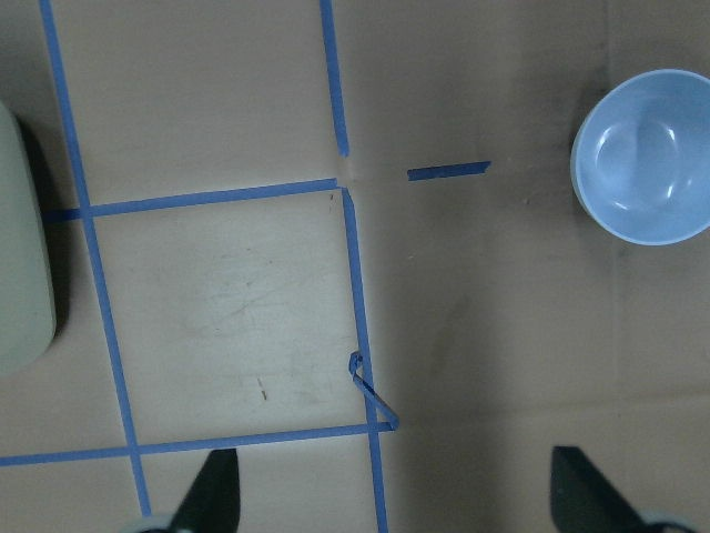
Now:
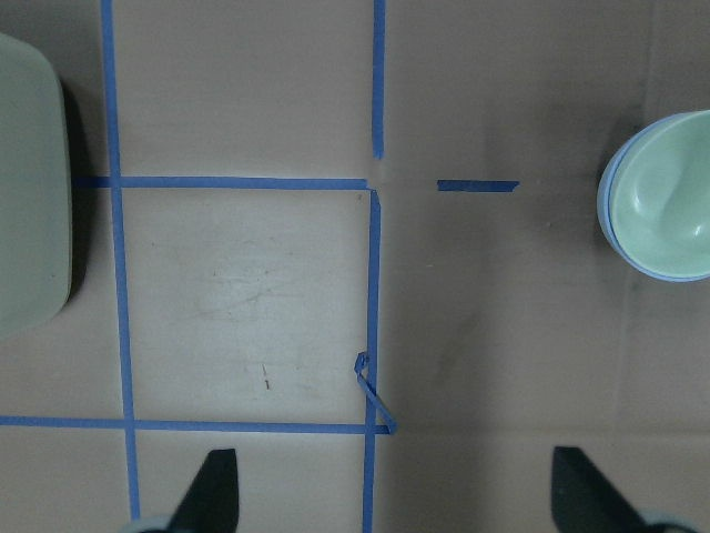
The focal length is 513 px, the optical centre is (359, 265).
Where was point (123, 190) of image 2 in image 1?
[95, 219]
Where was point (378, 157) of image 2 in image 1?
[345, 154]
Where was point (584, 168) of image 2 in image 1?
[554, 139]
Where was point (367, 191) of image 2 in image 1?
[338, 190]
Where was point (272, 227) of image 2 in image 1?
[248, 238]
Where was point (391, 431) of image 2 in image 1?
[393, 427]
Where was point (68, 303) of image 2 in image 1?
[55, 338]
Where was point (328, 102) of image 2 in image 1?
[287, 105]
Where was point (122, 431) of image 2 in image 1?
[127, 458]
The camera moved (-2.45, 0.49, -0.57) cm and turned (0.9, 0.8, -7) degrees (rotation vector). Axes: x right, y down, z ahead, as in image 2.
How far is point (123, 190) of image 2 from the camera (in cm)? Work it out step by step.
In image 1: (95, 219)
Lens distortion: small
Corrected for the turn = (95, 219) rotated by (-0.9, -0.8, 7) degrees = (94, 194)
Parallax in x = 94 - 123 = -29 px
Pixels from centre = 94 - 359 = -265 px
Depth = (focal length * move right - pixels from centre * move ahead) / parallax = (513 * (-2.45) - (-265) * (-0.57)) / (-29) = (-1256.85 - 151.05) / (-29) = -1407.9 / (-29) = 48.5 cm
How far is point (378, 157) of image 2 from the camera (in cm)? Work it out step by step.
In image 1: (345, 154)
Lens distortion: small
Corrected for the turn = (345, 154) rotated by (-0.9, -0.8, 7) degrees = (351, 161)
Parallax in x = 351 - 378 = -27 px
Pixels from centre = 351 - 359 = -8 px
Depth = (focal length * move right - pixels from centre * move ahead) / parallax = (513 * (-2.45) - (-8) * (-0.57)) / (-27) = (-1256.85 - 4.56) / (-27) = -1261.41 / (-27) = 46.7 cm
